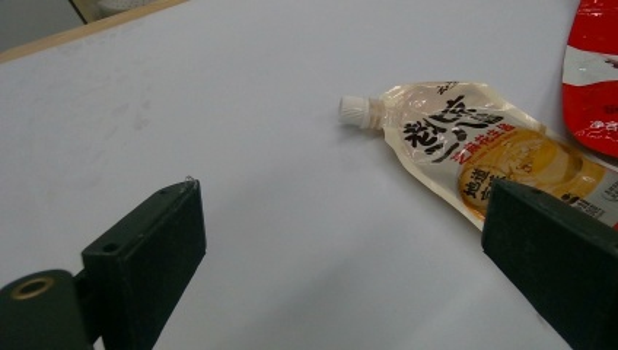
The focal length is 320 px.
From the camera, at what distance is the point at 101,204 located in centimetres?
19.3

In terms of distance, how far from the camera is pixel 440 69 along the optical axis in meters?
0.242

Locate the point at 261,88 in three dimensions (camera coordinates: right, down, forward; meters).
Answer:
(-0.038, -0.068, 0.249)

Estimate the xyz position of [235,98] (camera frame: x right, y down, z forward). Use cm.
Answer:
(-5.7, -5.9, 24.5)

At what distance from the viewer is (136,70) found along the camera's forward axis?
28.2 centimetres

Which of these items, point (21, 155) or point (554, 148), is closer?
point (554, 148)

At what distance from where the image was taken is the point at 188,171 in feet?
0.668

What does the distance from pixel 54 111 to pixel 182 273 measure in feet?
0.854

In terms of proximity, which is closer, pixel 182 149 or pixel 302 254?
pixel 302 254

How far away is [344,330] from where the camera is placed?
138 millimetres

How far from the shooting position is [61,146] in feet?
0.752

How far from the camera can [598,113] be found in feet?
0.581

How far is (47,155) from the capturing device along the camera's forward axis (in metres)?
0.226

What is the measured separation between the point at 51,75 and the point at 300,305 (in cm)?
31.5

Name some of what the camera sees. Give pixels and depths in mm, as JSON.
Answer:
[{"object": "white cap", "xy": [354, 108], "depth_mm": 195}]

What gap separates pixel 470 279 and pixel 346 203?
7.1cm

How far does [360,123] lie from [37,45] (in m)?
0.412

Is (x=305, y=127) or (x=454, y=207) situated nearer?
(x=454, y=207)
